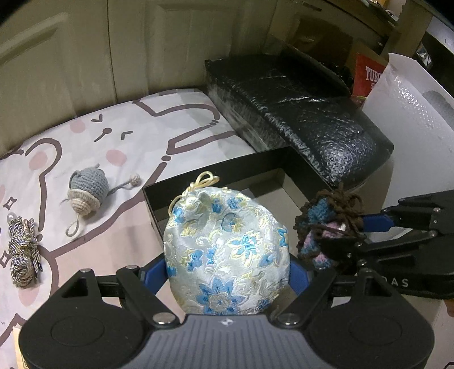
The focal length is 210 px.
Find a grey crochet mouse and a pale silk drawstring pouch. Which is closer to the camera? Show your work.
Grey crochet mouse: pixel (88, 190), depth ≈ 21.1 cm
Pale silk drawstring pouch: pixel (227, 250), depth ≈ 12.1 cm
Depths: 12.1 < 21.1
Closer: pale silk drawstring pouch
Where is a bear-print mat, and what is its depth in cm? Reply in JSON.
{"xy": [182, 119], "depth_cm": 35.8}
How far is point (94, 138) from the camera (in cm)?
30.5
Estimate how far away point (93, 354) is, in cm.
3.8
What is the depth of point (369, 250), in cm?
12.0
